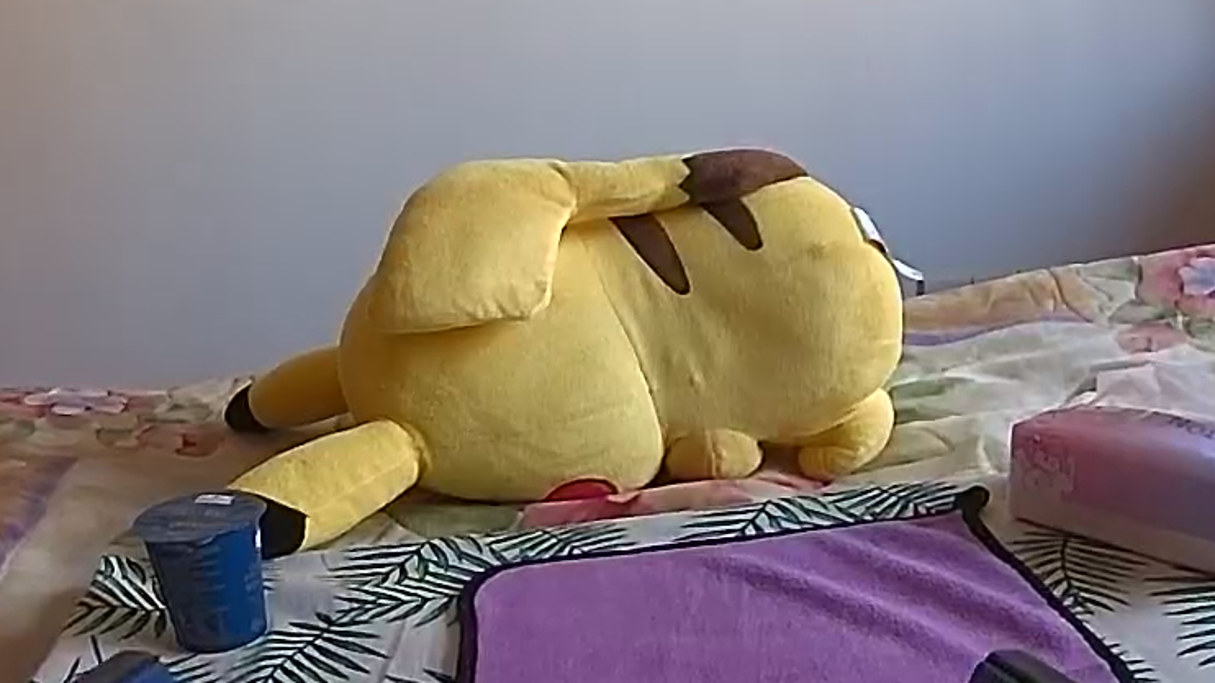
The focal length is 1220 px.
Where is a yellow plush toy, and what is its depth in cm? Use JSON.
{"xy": [546, 328], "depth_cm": 76.8}
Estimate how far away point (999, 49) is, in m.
1.755
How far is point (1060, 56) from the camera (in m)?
1.757
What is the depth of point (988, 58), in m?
1.758
